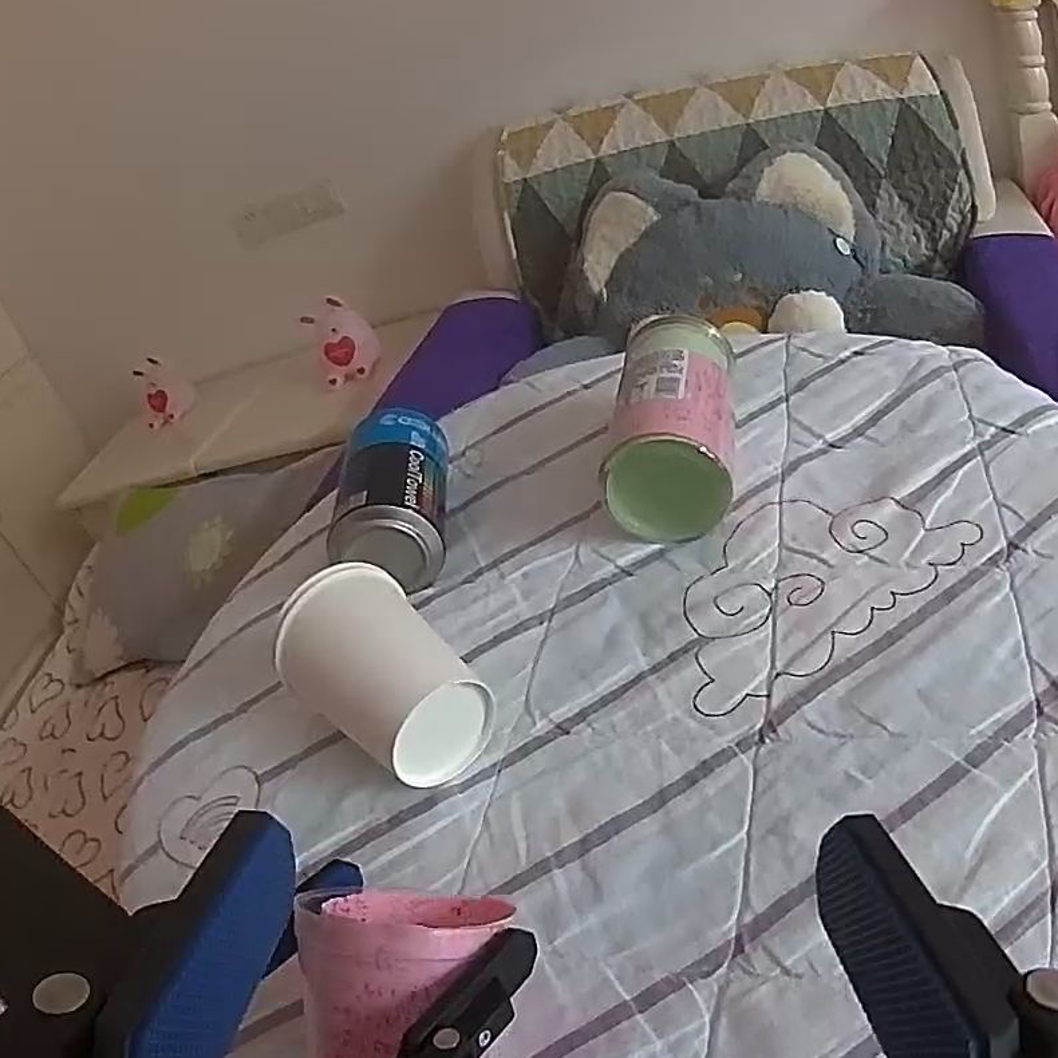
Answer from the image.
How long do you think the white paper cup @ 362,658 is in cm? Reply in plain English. Looks like 10.9 centimetres.
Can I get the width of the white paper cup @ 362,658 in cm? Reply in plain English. roughly 6.0 centimetres
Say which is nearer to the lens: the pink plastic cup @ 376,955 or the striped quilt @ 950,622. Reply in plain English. The pink plastic cup is nearer the lens.
